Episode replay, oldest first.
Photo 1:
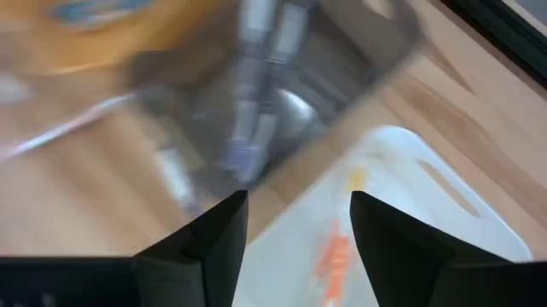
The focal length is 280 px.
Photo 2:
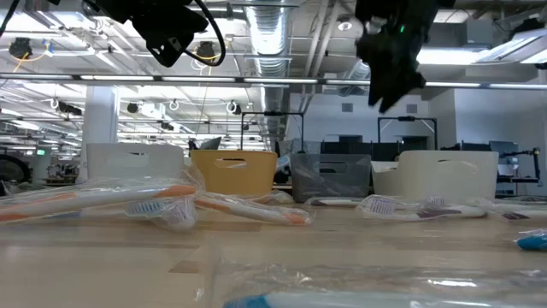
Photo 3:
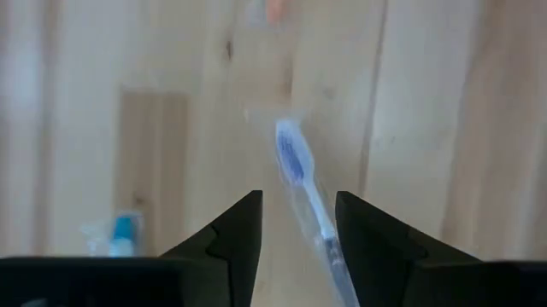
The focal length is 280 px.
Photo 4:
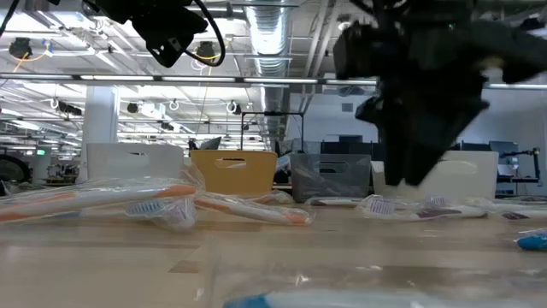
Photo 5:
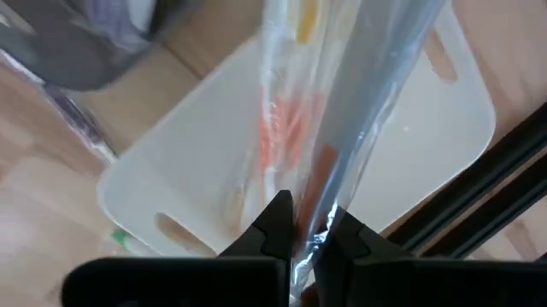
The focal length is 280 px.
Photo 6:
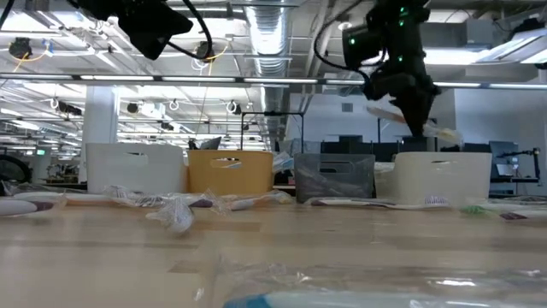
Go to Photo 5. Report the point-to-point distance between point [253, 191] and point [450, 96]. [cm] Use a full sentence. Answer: In the real scene, point [253, 191] and point [450, 96] are separated by 18.9 cm, point to point.
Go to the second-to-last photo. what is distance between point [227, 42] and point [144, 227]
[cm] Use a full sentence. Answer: The vector from point [227, 42] to point [144, 227] has a length of 16.9 cm.
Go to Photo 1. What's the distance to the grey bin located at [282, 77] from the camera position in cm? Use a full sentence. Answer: The depth of the grey bin located at [282, 77] is 26.4 cm.
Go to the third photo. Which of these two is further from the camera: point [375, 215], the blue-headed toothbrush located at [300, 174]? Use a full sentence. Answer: Looking at point [375, 215] and the blue-headed toothbrush located at [300, 174], the one further back is the blue-headed toothbrush located at [300, 174].
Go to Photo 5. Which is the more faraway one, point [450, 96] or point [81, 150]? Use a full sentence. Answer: Of the two, point [450, 96] and point [81, 150], the farther is point [450, 96].
